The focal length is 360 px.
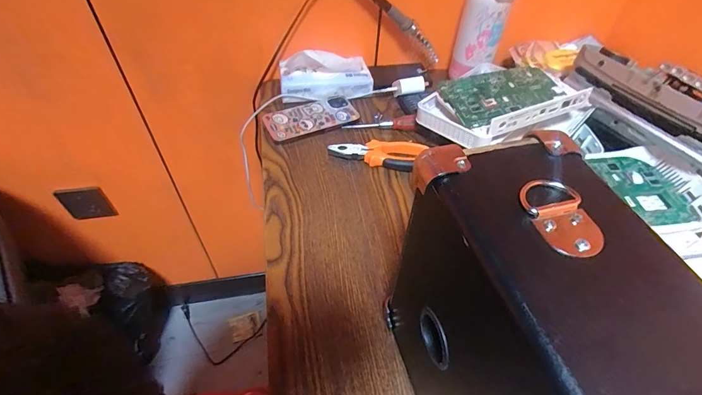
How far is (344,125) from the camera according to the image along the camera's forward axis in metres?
0.563

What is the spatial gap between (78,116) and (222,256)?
0.507m

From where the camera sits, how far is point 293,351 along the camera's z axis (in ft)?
1.113

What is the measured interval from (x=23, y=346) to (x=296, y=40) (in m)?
0.821

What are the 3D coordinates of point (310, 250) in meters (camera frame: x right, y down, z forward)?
(-0.047, 0.061, 0.417)

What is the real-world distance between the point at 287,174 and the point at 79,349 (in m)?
0.676

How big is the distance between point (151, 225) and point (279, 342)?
0.709 m

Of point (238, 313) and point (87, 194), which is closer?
point (87, 194)

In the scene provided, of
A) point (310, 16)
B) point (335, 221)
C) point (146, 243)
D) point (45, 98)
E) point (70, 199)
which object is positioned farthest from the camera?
point (146, 243)

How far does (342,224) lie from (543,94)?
1.085 feet

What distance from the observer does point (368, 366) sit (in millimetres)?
333

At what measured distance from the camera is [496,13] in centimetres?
54.4

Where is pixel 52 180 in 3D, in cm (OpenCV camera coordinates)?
(-61.1, -3.4, 74.6)

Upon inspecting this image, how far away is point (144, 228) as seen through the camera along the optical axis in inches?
35.52

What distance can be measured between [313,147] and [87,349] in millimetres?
704

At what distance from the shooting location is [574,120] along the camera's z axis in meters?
0.528

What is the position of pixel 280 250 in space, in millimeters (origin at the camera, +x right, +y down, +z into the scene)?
(-81, 61, 415)

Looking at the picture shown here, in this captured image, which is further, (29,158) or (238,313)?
(238,313)

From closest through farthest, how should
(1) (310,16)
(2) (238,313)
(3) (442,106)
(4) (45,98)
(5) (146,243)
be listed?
1. (3) (442,106)
2. (1) (310,16)
3. (4) (45,98)
4. (5) (146,243)
5. (2) (238,313)

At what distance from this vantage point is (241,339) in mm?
1039

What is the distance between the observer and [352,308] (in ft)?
1.223

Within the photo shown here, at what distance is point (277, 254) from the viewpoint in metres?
0.410

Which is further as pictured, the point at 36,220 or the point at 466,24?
the point at 36,220
